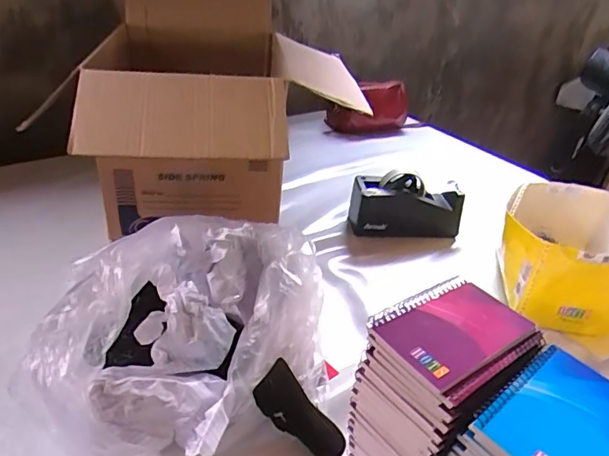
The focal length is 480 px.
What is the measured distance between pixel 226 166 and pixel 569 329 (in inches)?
22.08

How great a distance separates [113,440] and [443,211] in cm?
65.6

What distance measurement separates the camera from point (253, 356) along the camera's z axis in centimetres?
52.3

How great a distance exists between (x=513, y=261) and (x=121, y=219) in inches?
24.51

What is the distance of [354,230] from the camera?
87.6 centimetres

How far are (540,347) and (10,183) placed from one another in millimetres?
933

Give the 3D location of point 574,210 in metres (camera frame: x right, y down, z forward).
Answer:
(0.458, -0.029, 0.828)

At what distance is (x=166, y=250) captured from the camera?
57.1 centimetres

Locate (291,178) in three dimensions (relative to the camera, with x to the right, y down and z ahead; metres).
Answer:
(-0.029, -0.104, 1.015)

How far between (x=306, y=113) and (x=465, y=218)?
0.491m

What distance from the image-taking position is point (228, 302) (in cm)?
57.2

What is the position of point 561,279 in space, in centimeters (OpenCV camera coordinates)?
(36.1, 7.2, 68.4)

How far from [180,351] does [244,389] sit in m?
0.082

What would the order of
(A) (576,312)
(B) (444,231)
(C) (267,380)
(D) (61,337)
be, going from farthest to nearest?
(B) (444,231)
(A) (576,312)
(C) (267,380)
(D) (61,337)

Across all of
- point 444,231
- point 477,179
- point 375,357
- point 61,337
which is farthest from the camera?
point 477,179

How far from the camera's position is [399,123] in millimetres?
1285

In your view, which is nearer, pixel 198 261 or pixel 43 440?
pixel 43 440

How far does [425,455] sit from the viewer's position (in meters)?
0.392

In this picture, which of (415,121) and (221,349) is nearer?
(221,349)

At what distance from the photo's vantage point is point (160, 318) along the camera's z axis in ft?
1.722

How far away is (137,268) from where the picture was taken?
1.767ft

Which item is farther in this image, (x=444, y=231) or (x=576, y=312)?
(x=444, y=231)

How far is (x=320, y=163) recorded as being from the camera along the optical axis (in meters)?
1.071
